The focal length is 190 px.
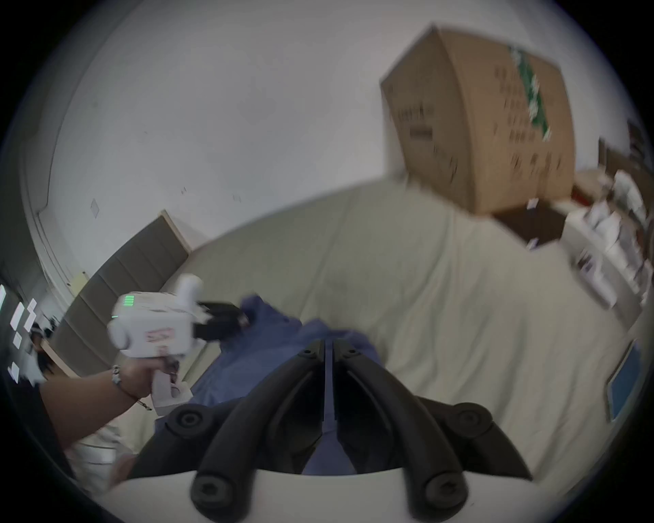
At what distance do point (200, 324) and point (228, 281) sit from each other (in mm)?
352

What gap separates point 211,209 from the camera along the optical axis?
1033 millimetres

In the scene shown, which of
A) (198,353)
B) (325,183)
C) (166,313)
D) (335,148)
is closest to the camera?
(166,313)

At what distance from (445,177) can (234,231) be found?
1.090 meters

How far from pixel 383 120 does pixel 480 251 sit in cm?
78.7

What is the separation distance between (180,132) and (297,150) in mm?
741

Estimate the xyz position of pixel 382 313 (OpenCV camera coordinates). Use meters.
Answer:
(0.085, 0.080, 0.284)

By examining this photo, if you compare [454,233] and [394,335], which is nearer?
[394,335]

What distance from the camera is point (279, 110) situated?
0.723 metres

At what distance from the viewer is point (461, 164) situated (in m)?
0.363

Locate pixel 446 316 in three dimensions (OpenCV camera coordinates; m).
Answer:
(0.170, 0.078, 0.235)

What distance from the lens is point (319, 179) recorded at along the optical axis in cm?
93.0

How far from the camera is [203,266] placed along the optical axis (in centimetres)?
80.7

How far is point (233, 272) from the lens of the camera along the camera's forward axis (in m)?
0.608

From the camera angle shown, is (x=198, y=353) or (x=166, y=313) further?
(x=198, y=353)

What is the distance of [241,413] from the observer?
0.046 metres

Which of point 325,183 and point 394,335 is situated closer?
point 394,335

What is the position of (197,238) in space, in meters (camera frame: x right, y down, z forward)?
(-0.911, -0.166, 1.156)

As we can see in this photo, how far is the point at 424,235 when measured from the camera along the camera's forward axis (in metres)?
0.401

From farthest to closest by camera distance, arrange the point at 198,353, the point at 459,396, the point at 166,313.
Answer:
the point at 198,353 > the point at 166,313 > the point at 459,396

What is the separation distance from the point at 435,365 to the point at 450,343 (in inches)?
1.45

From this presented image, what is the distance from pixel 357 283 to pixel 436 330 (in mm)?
170

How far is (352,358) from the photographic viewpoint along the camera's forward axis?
0.084m
